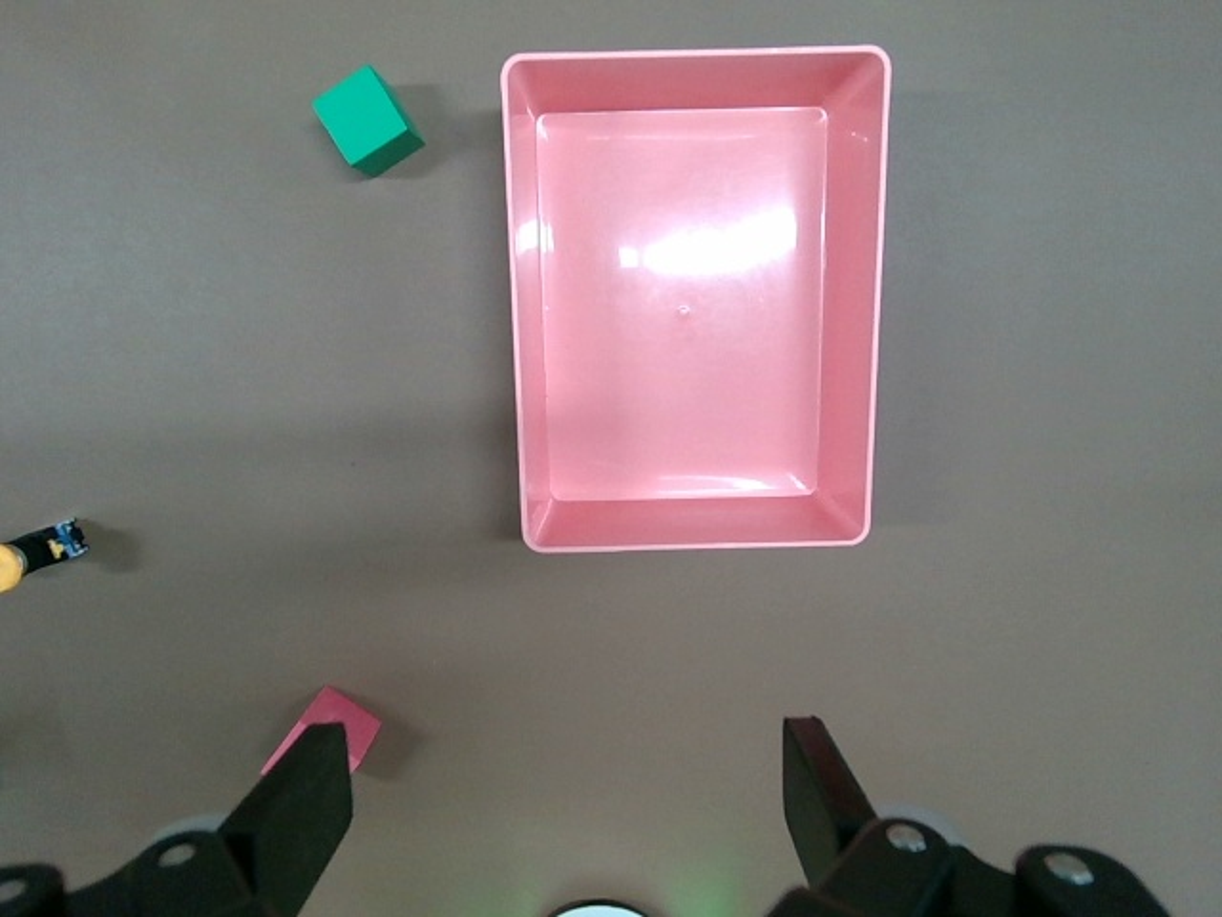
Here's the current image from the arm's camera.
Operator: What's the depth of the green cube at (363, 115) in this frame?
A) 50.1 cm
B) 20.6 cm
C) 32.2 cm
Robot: A
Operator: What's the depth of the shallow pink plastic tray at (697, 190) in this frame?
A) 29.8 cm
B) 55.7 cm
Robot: B
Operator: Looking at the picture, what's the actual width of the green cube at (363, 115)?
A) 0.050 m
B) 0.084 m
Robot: A
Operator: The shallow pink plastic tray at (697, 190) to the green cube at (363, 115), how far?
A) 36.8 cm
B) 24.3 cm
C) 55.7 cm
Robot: B
